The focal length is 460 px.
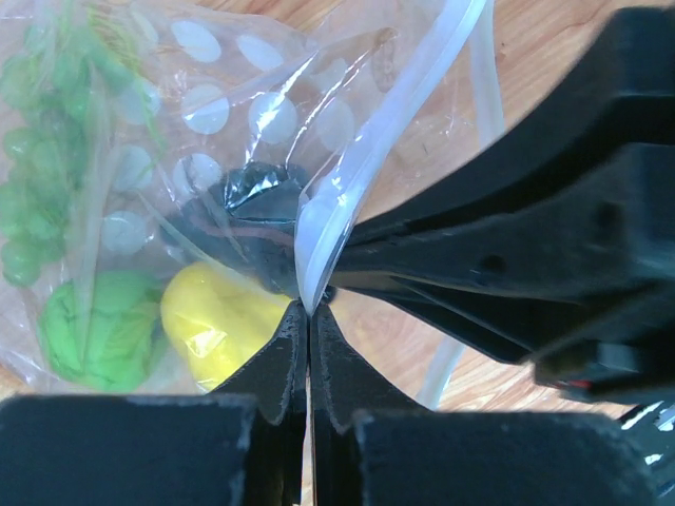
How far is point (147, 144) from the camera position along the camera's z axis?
0.255 metres

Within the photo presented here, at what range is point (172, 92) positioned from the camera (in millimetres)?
257

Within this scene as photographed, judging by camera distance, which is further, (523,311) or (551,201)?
(523,311)

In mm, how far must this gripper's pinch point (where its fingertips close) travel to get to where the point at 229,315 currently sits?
86

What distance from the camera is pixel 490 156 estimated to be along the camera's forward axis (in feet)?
0.396

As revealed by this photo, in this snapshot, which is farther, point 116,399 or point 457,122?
point 457,122

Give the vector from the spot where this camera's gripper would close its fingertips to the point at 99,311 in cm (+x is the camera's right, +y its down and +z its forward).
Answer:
(-11.2, 1.1, 7.7)

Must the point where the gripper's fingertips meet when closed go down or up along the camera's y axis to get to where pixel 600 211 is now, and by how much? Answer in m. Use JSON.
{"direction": "up", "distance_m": 0.026}

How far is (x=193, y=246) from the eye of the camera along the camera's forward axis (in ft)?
0.806

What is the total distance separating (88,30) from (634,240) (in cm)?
27.4

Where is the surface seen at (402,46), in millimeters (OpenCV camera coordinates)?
(37, -120, 268)

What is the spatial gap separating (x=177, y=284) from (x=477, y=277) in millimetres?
159

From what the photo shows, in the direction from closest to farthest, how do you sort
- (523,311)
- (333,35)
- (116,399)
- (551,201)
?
1. (116,399)
2. (551,201)
3. (523,311)
4. (333,35)

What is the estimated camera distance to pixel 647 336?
0.108m

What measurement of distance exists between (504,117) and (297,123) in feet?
0.430

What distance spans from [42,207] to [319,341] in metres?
0.223

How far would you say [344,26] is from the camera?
26.8cm

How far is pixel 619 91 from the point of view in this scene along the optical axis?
83 millimetres

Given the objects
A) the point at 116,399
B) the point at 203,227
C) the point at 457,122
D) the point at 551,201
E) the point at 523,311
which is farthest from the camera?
the point at 457,122

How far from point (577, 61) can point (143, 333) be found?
0.220m

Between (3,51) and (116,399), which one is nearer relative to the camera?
(116,399)

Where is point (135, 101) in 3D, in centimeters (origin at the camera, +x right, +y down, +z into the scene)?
(-11.4, -8.5, 25.1)

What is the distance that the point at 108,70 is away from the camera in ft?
0.803

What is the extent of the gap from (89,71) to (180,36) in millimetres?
54

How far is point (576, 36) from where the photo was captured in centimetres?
29.1

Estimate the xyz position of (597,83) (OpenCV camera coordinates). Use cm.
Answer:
(4.9, -3.2, 8.9)

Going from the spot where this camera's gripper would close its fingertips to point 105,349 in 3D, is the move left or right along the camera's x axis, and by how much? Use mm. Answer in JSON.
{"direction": "left", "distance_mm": 108}
